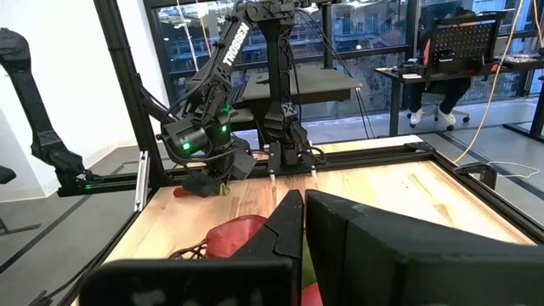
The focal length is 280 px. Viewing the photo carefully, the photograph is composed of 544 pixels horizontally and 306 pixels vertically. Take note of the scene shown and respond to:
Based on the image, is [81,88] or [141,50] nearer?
[81,88]

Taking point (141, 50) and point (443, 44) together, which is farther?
point (141, 50)

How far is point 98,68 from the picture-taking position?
2.890m

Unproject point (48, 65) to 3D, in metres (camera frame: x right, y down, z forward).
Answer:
(-2.065, -0.793, 2.453)

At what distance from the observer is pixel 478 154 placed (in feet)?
7.983

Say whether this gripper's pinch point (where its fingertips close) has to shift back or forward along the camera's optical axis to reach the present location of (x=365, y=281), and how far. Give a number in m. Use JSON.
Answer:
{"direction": "back", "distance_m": 0.061}

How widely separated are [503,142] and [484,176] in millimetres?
2644

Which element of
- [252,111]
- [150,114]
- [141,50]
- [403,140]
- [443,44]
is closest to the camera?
[150,114]

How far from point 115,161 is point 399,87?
3110mm

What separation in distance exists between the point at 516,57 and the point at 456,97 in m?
0.593

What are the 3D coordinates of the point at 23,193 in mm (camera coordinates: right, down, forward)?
(-2358, 377, 2521)

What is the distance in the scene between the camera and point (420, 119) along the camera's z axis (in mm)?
3127

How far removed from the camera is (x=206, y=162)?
560 millimetres

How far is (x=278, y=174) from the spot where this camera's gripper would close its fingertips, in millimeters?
589

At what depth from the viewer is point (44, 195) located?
8.335 ft

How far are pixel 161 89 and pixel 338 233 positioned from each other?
12.743 feet

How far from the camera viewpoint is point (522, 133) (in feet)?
8.945

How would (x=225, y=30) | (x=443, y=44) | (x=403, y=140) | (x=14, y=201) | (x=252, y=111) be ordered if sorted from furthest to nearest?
(x=14, y=201)
(x=443, y=44)
(x=252, y=111)
(x=403, y=140)
(x=225, y=30)

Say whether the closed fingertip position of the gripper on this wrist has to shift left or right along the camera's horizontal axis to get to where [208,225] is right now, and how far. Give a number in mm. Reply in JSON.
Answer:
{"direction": "left", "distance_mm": 148}

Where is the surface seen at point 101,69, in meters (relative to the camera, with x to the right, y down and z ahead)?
(-1.893, -0.900, 2.931)

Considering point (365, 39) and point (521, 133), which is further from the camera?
point (365, 39)

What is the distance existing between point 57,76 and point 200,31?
1.579 metres

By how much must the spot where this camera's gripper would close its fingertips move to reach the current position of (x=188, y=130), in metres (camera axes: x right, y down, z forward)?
(-0.168, -0.058, 0.377)

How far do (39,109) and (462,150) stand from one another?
2962 mm

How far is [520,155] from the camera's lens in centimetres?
234.2

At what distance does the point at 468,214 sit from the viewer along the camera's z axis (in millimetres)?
496

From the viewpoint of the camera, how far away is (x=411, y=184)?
60.5 cm
